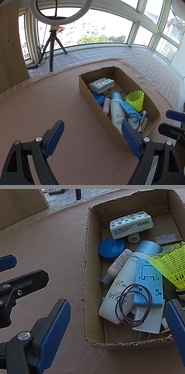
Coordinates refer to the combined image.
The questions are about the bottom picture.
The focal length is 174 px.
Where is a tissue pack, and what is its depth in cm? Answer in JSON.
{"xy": [131, 226], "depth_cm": 29.3}
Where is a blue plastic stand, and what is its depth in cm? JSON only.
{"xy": [148, 283], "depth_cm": 22.3}
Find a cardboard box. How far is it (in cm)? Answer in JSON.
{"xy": [92, 258], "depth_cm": 27.8}
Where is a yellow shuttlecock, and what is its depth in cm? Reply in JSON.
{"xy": [175, 263], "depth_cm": 20.6}
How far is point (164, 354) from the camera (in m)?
0.202
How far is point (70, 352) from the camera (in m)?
0.234
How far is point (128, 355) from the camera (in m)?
0.214
